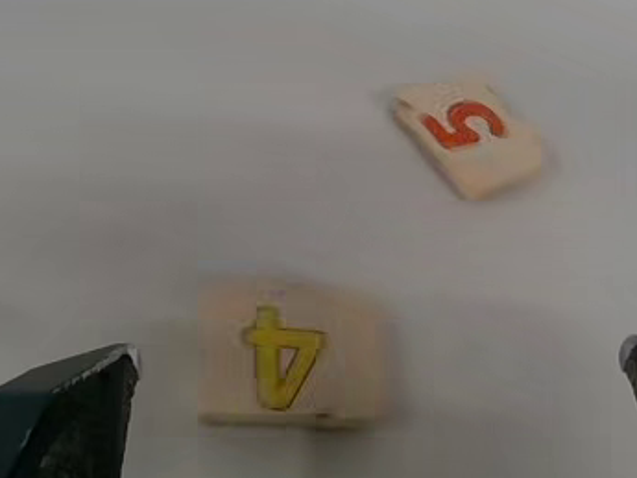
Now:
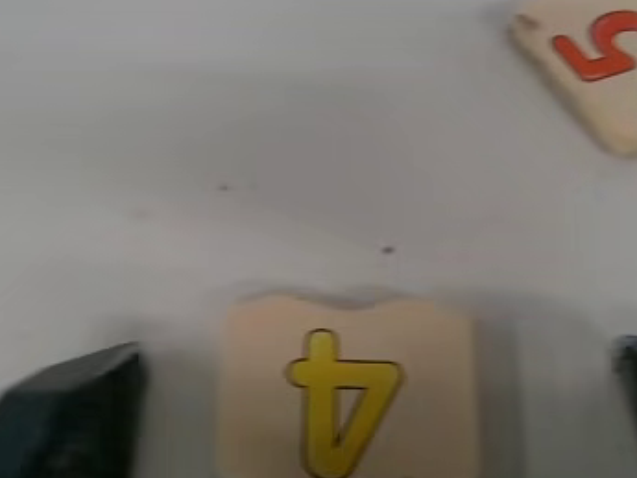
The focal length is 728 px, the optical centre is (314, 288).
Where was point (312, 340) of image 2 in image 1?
[260, 314]
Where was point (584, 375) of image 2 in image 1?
[451, 345]
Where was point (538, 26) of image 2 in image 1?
[411, 108]
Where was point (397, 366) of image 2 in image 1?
[322, 334]
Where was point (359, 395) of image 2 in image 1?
[295, 352]
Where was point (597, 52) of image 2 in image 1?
[452, 128]
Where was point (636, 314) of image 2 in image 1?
[484, 306]
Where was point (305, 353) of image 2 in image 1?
[255, 323]
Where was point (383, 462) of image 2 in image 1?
[314, 397]
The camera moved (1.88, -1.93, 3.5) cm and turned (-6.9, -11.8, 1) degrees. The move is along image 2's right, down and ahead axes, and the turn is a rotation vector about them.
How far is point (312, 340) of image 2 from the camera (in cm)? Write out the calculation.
Same point in image 1: (260, 314)
Lens distortion: small
With the camera's turn undone = (260, 314) rotated by (6.9, 11.8, -1) degrees = (411, 225)
Parallax in y = 225 - 340 = -115 px
Pixels from centre = 225 - 288 = -63 px
Depth = (focal length × move down - pixels from centre × move ahead) / parallax = (728 × (-1.93) - (-63) × 3.5) / (-115) = (-1405.04 - (-220.5)) / (-115) = -1184.54 / (-115) = 10.3 cm
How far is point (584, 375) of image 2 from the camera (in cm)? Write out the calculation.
Same point in image 1: (451, 345)
Lens distortion: small
With the camera's turn undone = (451, 345) rotated by (6.9, 11.8, -1) degrees = (615, 254)
Parallax in y = 254 - 375 = -121 px
Pixels from centre = 254 - 288 = -34 px
Depth = (focal length × move down - pixels from centre × move ahead) / parallax = (728 × (-1.93) - (-34) × 3.5) / (-121) = (-1405.04 - (-119)) / (-121) = -1286.04 / (-121) = 10.6 cm
